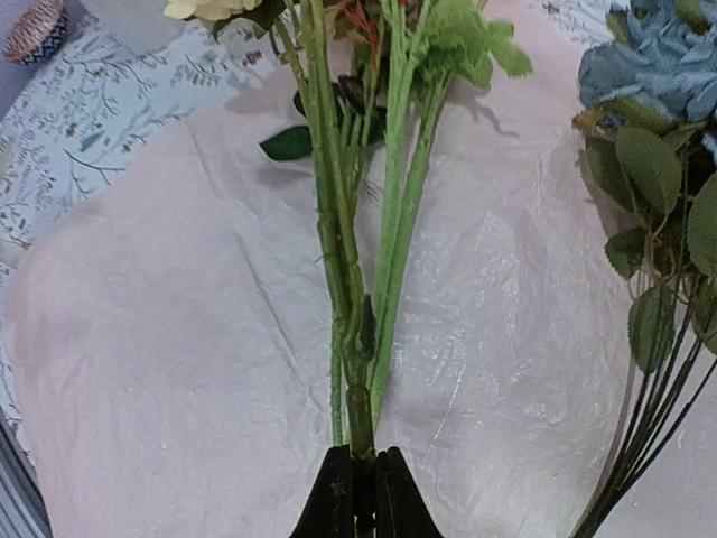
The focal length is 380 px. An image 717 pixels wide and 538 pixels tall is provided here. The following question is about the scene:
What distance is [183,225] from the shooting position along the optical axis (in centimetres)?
22.0

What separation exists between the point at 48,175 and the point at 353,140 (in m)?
0.304

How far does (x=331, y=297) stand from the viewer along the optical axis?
189 mm

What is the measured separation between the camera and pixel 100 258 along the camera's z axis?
0.227 m

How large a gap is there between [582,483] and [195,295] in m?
0.230

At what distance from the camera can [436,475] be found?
160 mm

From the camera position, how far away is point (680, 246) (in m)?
0.138

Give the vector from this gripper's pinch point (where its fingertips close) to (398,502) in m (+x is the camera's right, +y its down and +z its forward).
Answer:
(0.006, -0.006, -0.028)

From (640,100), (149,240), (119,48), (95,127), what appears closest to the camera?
(640,100)

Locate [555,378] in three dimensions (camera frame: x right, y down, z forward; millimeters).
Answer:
(94, 53, 162)

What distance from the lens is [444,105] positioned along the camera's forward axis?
21.4cm

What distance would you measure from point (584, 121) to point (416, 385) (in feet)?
0.593

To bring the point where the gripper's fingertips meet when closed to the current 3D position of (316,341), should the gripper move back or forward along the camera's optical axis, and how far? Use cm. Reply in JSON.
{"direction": "forward", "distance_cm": 9.2}

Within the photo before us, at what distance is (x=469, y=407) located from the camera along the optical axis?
0.167m

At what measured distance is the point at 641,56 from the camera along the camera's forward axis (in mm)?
124

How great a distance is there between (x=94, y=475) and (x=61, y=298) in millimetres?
132

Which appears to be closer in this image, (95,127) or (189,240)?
(189,240)

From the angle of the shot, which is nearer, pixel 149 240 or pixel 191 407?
pixel 191 407

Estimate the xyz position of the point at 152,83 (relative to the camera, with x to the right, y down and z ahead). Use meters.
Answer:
(-0.182, -0.161, 0.274)

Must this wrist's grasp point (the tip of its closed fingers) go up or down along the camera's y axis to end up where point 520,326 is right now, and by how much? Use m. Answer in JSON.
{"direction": "up", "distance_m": 0.024}

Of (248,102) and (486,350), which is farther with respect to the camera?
(248,102)

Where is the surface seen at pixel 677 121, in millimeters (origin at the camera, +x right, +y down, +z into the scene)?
(145, -66, 123)

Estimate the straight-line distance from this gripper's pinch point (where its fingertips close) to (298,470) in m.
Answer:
0.097

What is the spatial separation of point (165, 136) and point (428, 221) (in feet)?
0.664

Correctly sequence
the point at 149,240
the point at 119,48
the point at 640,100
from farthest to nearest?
the point at 119,48 → the point at 149,240 → the point at 640,100

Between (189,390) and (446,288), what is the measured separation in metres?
0.149

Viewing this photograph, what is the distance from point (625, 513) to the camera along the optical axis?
135 millimetres
